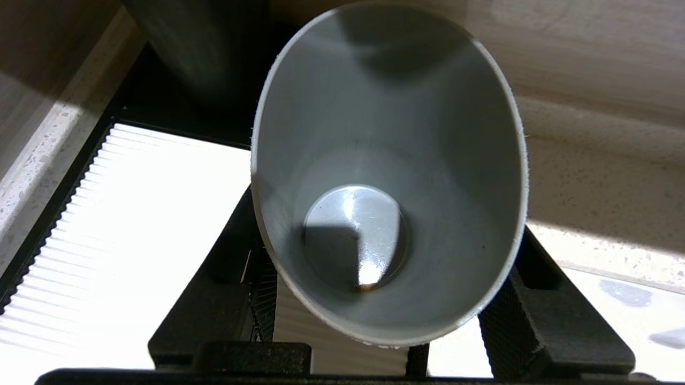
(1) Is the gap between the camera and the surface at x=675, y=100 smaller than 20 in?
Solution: Yes.
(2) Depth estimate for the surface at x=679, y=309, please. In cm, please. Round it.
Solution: 25 cm.
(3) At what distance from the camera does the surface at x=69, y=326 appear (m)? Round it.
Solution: 0.16 m.
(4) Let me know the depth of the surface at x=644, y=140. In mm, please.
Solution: 268 mm.
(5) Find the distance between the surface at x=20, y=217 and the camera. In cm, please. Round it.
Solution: 21 cm.
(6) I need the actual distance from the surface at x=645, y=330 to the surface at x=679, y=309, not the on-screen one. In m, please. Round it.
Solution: 0.03 m.
